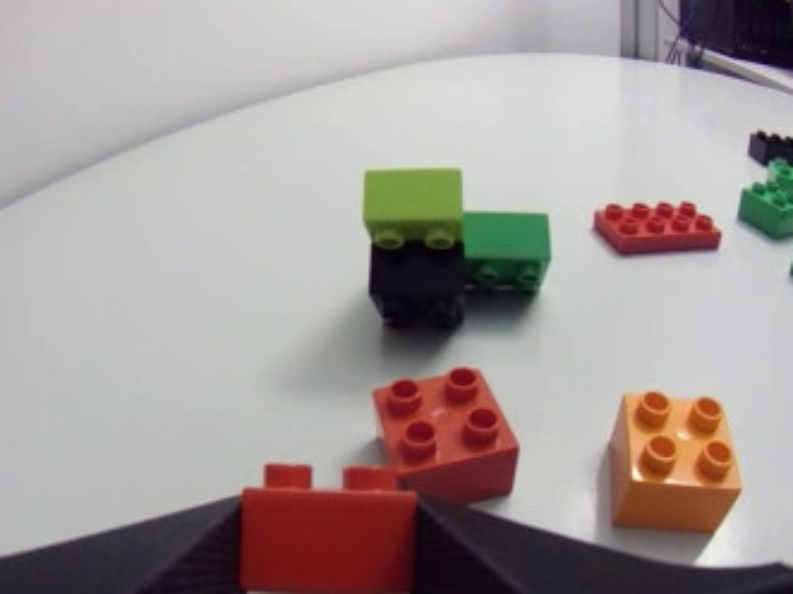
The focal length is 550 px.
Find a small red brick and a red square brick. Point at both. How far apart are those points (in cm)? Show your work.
Small red brick: pixel (329, 530), depth ≈ 9.4 cm
Red square brick: pixel (446, 432), depth ≈ 13.2 cm
Gap in the image plane ≈ 3.2 cm
Depth gap = 13.2 - 9.4 = 3.8 cm
Total distance = √(gap in the image plane² + depth gap²) = √(3.2² + 3.8²) = 5.0 cm
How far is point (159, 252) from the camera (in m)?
0.29
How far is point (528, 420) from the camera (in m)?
0.16
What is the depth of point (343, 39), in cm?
64.2
